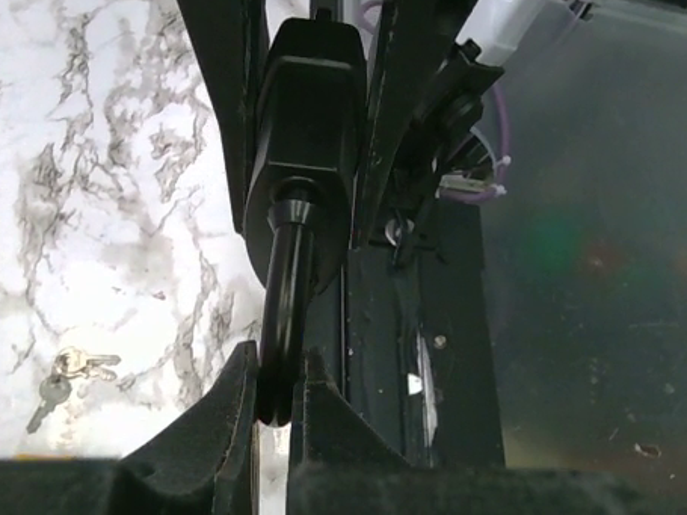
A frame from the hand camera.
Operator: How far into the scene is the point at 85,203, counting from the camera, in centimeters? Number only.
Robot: 44.1
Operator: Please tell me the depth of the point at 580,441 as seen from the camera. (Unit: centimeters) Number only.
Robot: 47.8
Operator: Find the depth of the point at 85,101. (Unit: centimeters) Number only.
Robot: 48.0
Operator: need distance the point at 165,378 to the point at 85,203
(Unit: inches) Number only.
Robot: 5.9
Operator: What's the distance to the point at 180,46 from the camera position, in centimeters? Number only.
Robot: 53.6
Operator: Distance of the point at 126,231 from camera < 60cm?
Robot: Yes
